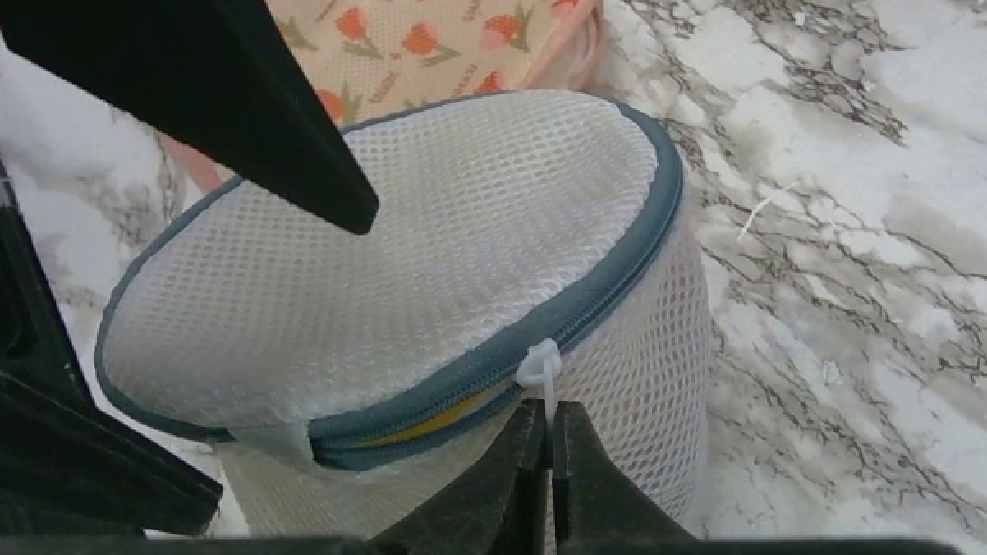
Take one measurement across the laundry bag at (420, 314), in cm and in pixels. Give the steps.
True size ≈ 14.9 cm
Edge pixels: (98, 333), (707, 298)
Size in the image = sqrt((707 - 98)^2 + (333 - 298)^2) = 610 px
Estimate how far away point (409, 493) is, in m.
0.151
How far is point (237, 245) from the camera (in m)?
0.181
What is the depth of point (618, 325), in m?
0.155
